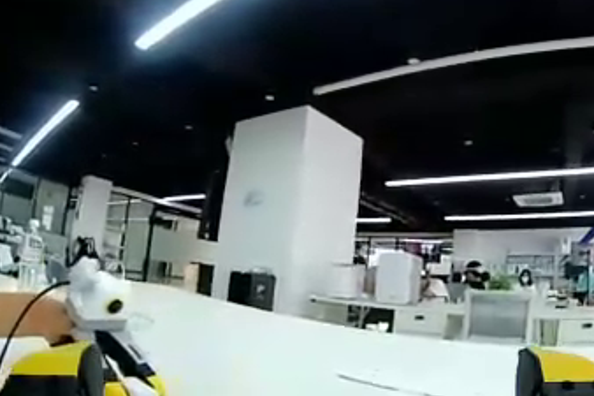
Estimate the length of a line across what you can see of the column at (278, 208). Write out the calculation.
Physical span ≈ 143.0 cm
Opposite edges: (224, 201), (355, 218)
Span in pixels = √((355 - 224)² + (218 - 201)²) = 132 px
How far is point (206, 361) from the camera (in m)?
0.626
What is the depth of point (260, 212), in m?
3.656
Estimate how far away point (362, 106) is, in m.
3.893
